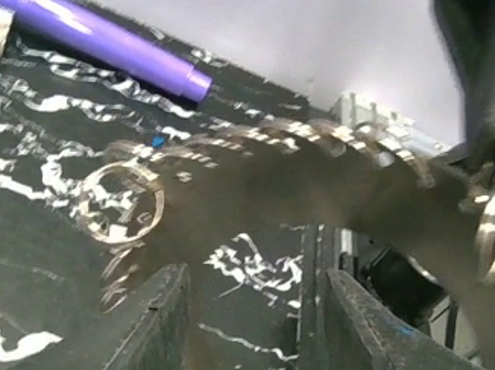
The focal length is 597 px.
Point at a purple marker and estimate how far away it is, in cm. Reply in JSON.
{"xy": [84, 28], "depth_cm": 52.6}
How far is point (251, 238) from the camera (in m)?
0.483
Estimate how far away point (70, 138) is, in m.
0.470
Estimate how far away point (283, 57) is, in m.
0.670
